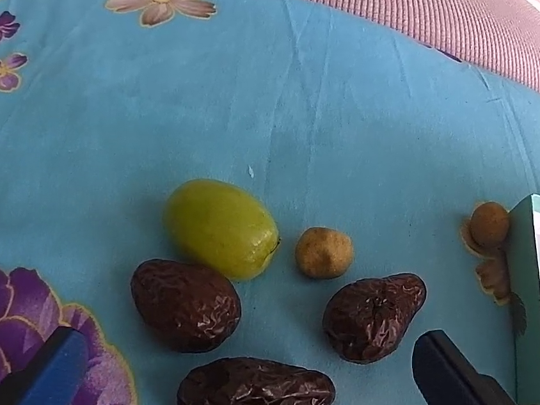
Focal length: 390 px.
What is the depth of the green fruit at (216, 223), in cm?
16.1
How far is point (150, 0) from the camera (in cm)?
27.2
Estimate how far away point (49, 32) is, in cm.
23.6
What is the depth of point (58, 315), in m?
0.14
